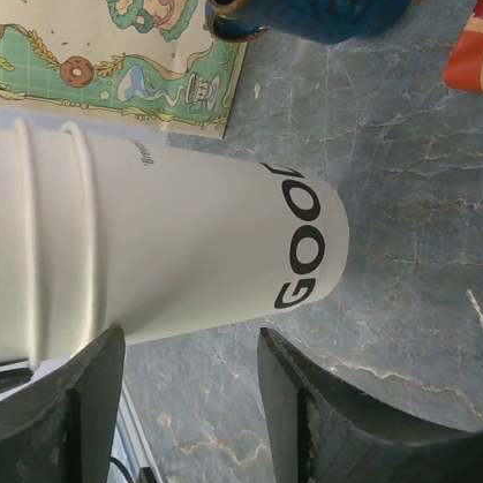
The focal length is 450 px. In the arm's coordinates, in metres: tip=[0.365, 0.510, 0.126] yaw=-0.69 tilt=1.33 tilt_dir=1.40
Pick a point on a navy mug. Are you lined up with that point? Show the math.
Navy mug: pixel (329, 20)
Where the gripper would land if lowered straight down: (191, 337)
Gap right in the picture: about 0.004 m
Gap up in the picture: about 0.135 m
Picture right, in the arm's axes = (cos(yaw), sin(yaw)) = (cos(-0.69), sin(-0.69)) = (0.771, -0.637)
Picture up, in the arm's axes = (-sin(yaw), cos(yaw)) = (0.637, 0.771)
Move = gap right * picture right + gap up * picture up = 0.004 * (0.771, -0.637) + 0.135 * (0.637, 0.771) = (0.089, 0.102) m
Target = tip + move = (0.365, 0.510) + (0.089, 0.102) = (0.454, 0.612) m
Length of the move = sqrt(0.089^2 + 0.102^2) = 0.135 m
Lined up (within 0.02 m)? 0.135 >= 0.02, so no
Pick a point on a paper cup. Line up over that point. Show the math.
Paper cup: pixel (92, 233)
Where the gripper would land if lowered straight down: (191, 337)
Gap right in the picture: about 0.009 m (measured parallel to the ground, though from here the point appears left of the landing spot)
Gap up in the picture: about 0.030 m
Picture right, in the arm's axes = (cos(yaw), sin(yaw)) = (cos(-0.69), sin(-0.69)) = (0.771, -0.637)
Picture up, in the arm's axes = (-sin(yaw), cos(yaw)) = (0.637, 0.771)
Move = gap right * picture right + gap up * picture up = 0.009 * (0.771, -0.637) + 0.030 * (0.637, 0.771) = (0.026, 0.017) m
Target = tip + move = (0.365, 0.510) + (0.026, 0.017) = (0.391, 0.527) m
Length of the move = sqrt(0.026^2 + 0.017^2) = 0.031 m
Lined up already (within 0.02 m)? 0.031 >= 0.02, so no
